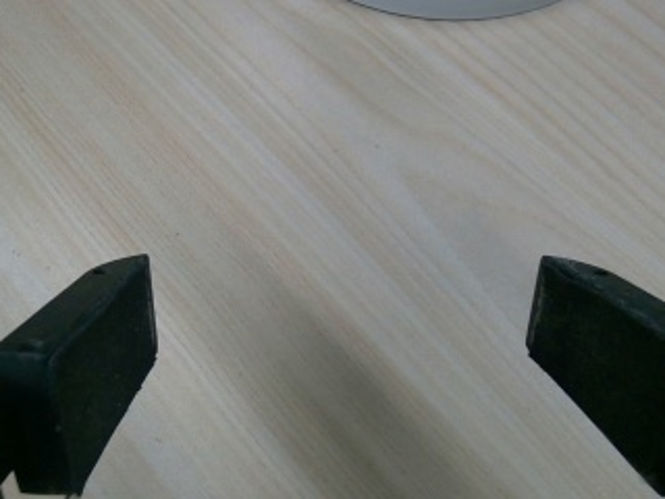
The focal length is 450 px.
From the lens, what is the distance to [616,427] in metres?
0.081

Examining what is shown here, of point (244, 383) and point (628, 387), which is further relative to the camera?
point (244, 383)

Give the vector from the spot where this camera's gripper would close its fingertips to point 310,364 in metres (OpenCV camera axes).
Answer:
(-0.009, 0.031, 0.040)

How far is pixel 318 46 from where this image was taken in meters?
0.184

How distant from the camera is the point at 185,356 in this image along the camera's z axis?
151 millimetres

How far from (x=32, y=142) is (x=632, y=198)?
0.229 metres

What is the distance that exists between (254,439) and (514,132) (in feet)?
0.488

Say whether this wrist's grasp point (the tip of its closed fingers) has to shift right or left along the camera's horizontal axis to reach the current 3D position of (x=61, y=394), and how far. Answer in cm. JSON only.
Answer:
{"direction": "left", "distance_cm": 3.8}

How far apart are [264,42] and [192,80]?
0.034 metres

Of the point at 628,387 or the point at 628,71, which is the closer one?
the point at 628,387

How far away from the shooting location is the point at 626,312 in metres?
0.078

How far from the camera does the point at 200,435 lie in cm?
14.5

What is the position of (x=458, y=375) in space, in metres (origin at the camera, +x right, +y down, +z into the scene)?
(0.042, 0.043, 0.156)

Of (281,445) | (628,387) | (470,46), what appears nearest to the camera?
(628,387)

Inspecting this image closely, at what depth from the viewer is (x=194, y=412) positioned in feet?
0.480

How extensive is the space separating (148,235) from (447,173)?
11.4 centimetres

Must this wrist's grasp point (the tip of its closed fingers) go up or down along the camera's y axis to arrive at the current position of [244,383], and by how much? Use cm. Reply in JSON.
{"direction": "down", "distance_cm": 3.7}

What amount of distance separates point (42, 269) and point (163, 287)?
0.044m

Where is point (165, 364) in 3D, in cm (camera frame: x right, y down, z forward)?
(-5.7, 3.9, 14.9)

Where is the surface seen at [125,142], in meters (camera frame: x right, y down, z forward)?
(-0.079, -0.041, 0.168)

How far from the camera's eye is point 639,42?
7.64 inches

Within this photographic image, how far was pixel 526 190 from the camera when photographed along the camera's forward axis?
0.573 ft

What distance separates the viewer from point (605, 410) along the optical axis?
0.083 metres

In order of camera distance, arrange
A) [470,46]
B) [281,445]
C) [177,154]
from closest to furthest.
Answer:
[281,445] < [177,154] < [470,46]

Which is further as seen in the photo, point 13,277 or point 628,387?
point 13,277

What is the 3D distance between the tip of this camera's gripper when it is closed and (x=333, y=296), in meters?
0.048

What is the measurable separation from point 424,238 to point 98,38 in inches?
6.06
